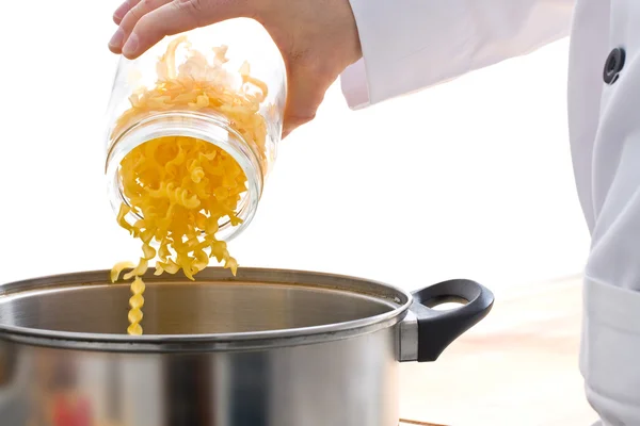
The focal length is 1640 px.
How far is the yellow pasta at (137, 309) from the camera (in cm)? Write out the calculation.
Opposite edges: (137, 276), (134, 335)
Physical span ~ 3.9 cm
Span in pixels = sqrt((137 - 134)**2 + (335 - 276)**2) = 59 px
Distance = focal length * physical span / span in pixels = 1640 * 3.9 / 59 = 108.4 cm
